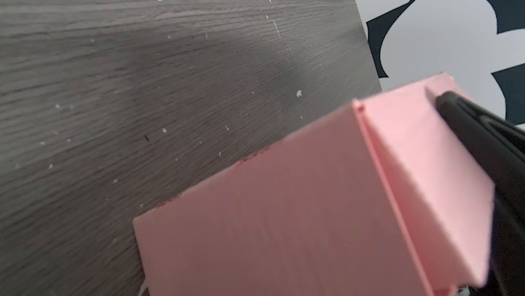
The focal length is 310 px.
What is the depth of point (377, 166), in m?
0.07
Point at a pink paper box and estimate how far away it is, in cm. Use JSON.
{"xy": [339, 231], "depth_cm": 7.1}
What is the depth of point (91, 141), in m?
0.12
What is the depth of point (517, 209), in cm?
9.2
